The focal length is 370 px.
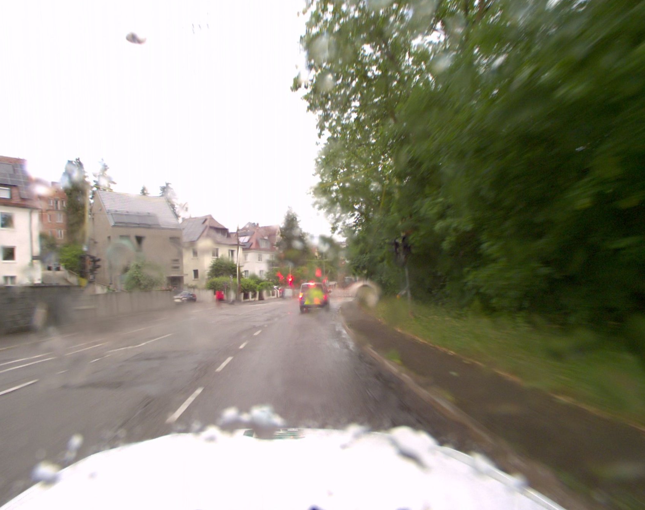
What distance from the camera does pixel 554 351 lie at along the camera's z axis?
6000 mm

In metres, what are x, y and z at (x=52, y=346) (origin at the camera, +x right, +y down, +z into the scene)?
(-8.04, 2.64, 9.80)

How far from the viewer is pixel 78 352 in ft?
28.0

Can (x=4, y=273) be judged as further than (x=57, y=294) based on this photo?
Yes

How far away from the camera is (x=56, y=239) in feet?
201

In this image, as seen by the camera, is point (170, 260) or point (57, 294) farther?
point (170, 260)

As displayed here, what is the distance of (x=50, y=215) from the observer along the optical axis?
61.0 metres

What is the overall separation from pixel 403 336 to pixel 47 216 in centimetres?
7311

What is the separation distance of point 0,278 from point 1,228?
4556mm

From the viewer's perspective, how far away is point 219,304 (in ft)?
112

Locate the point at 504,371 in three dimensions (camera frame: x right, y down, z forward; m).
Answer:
(2.86, 1.85, 6.29)

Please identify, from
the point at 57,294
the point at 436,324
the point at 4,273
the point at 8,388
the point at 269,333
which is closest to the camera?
the point at 8,388

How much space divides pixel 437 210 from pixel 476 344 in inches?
161

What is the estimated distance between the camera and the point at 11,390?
518 cm

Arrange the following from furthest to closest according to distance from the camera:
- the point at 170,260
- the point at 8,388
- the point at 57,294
the point at 170,260 → the point at 57,294 → the point at 8,388

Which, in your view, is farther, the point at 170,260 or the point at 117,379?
the point at 170,260

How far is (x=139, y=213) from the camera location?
39919 millimetres

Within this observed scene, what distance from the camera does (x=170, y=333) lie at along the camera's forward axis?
12.6 metres

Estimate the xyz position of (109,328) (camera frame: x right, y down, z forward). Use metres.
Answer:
(-7.80, 2.62, 12.41)

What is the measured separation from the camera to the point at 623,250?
5249 mm

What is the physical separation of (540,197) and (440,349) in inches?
139

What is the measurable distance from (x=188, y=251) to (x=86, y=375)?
47.5 metres

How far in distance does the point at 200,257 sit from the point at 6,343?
135 feet
